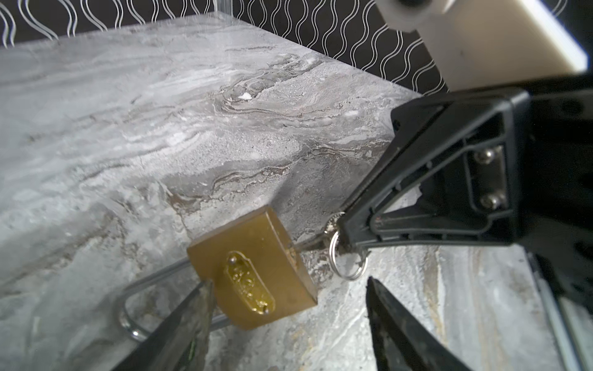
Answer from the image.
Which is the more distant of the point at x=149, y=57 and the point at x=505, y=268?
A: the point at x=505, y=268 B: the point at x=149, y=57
B
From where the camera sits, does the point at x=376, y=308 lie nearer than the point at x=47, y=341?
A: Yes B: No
A
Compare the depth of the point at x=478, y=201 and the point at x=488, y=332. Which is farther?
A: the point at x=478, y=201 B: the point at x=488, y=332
B
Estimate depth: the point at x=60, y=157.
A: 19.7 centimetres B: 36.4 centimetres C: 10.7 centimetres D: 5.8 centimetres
A
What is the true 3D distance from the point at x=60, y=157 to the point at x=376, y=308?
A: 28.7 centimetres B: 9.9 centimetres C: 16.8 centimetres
A
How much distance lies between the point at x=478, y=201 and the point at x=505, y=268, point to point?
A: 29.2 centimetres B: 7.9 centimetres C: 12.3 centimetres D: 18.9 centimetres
D
